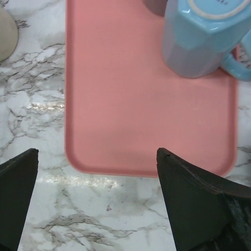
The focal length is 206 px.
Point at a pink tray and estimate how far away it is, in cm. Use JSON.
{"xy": [145, 120], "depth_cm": 27.8}
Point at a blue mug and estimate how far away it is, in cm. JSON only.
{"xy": [205, 36], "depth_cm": 16.4}
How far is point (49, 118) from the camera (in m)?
0.31
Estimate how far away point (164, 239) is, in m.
0.28
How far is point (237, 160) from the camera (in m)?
0.26
